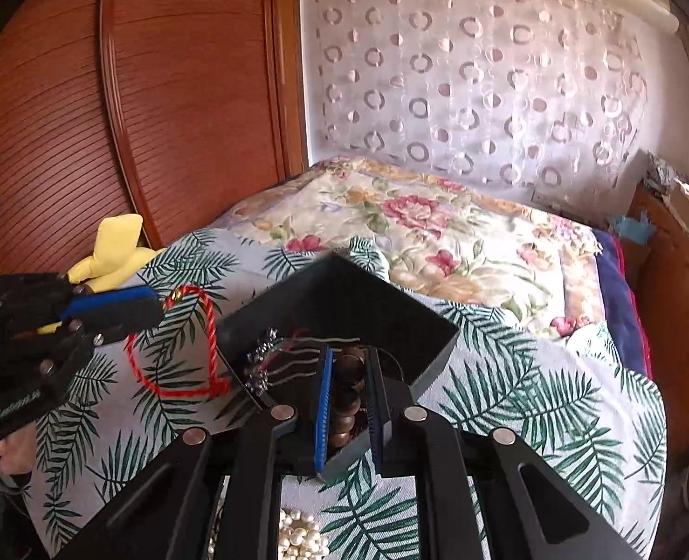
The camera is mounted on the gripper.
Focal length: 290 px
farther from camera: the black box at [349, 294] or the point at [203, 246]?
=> the point at [203, 246]
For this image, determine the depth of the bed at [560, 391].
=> 0.182 m
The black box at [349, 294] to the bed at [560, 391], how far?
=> 0.208 m
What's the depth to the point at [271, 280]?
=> 0.310 m
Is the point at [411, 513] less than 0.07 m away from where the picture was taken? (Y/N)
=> N
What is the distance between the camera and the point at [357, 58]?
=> 1.549 m
